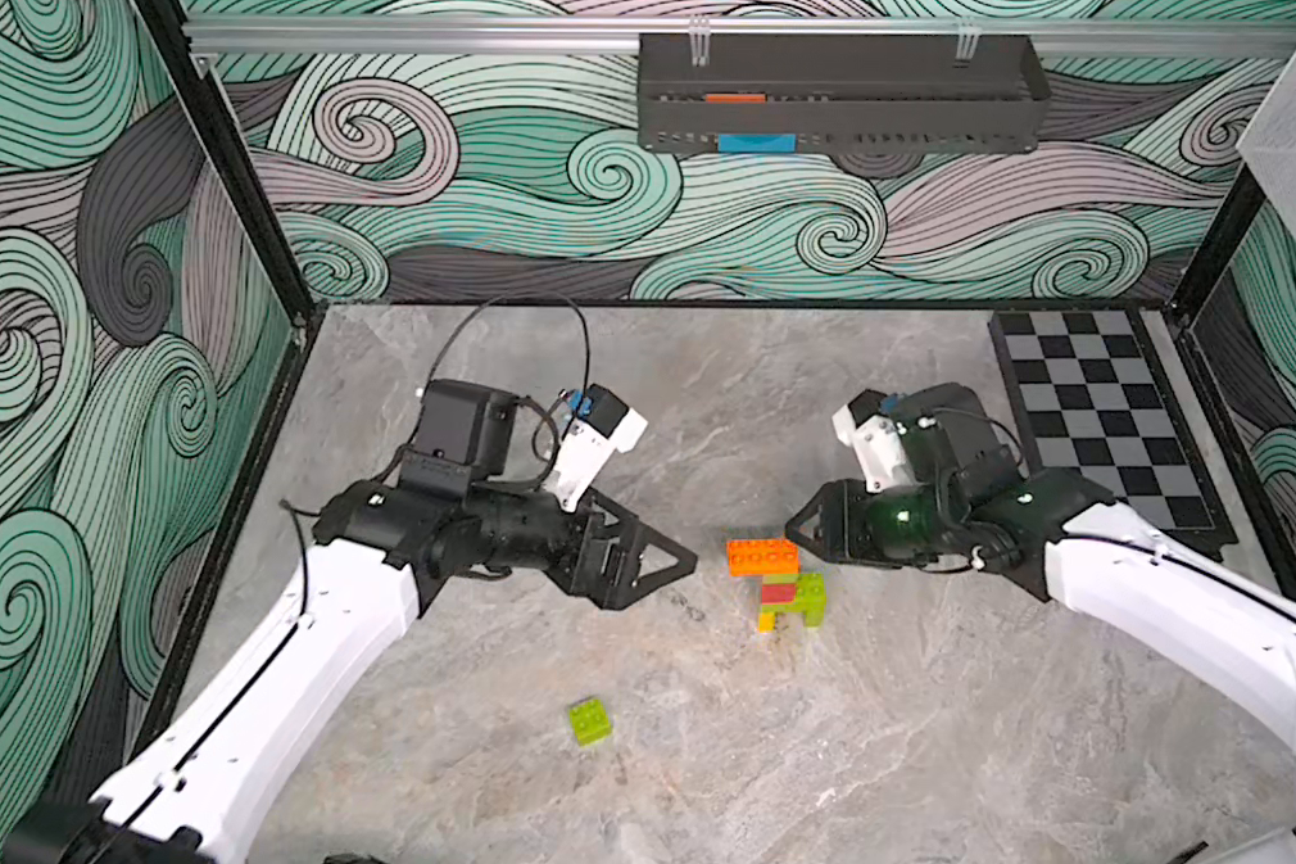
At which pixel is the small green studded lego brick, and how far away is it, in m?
(589, 723), 0.871 m
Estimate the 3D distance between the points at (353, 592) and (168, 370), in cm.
60.2
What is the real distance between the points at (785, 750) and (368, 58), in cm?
83.0
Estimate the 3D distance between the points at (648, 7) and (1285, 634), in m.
0.796
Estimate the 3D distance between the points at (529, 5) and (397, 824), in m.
0.793
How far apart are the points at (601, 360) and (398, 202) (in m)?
0.317
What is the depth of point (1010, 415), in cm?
111.9
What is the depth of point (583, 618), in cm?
95.6
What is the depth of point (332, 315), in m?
1.234
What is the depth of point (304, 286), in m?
1.248
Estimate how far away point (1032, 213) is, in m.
1.178
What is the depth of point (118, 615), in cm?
89.5
